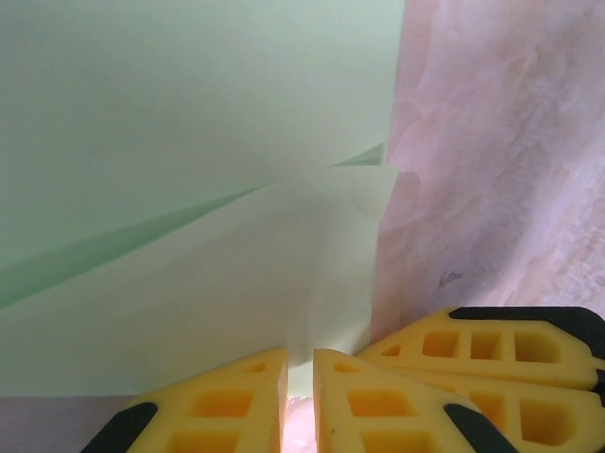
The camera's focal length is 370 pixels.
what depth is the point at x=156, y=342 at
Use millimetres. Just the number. 68
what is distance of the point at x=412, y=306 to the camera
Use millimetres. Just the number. 123
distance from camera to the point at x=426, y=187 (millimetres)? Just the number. 99
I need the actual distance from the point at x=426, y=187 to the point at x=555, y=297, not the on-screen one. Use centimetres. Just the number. 19.9
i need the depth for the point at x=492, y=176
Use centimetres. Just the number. 11.8
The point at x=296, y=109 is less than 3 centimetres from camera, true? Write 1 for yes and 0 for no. 0
